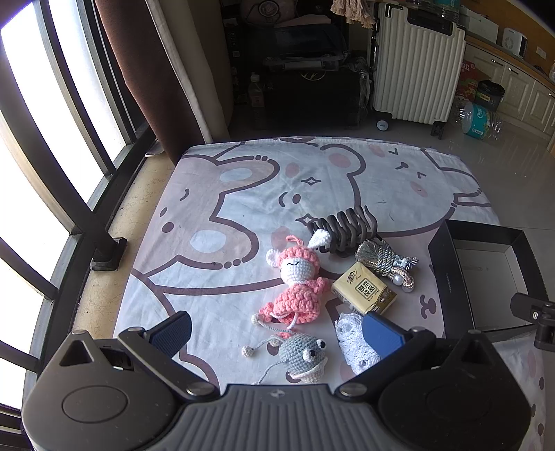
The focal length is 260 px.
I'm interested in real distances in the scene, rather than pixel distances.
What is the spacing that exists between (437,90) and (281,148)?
750mm

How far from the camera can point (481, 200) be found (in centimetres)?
43.4

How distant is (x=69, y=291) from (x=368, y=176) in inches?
23.61

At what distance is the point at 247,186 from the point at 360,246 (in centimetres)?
25.4

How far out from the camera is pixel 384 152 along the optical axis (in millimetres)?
517

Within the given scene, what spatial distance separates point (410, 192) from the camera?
0.448 meters

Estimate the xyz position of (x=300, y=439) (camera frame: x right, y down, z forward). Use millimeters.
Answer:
(5, 39, 44)

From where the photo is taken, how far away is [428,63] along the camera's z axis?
62.3 cm

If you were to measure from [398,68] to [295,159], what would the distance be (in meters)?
0.637

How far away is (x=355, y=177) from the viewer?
47.9cm

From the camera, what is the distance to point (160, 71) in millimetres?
365

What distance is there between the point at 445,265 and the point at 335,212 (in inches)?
7.92

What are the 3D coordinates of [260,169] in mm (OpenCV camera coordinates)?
(-32, -172, 511)

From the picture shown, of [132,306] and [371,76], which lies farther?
[371,76]

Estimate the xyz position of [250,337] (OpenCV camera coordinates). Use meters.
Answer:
(-0.034, 0.108, 0.320)

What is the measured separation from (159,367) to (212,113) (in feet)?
1.962

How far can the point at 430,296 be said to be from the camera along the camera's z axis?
0.327 metres

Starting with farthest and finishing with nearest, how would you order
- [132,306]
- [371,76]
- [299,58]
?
1. [371,76]
2. [299,58]
3. [132,306]

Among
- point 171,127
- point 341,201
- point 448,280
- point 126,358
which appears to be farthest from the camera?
point 171,127

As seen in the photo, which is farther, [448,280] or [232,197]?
[232,197]

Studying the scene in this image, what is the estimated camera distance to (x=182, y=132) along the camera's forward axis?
532 mm

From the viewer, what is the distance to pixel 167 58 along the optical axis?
1.144ft

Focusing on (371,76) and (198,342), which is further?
(371,76)
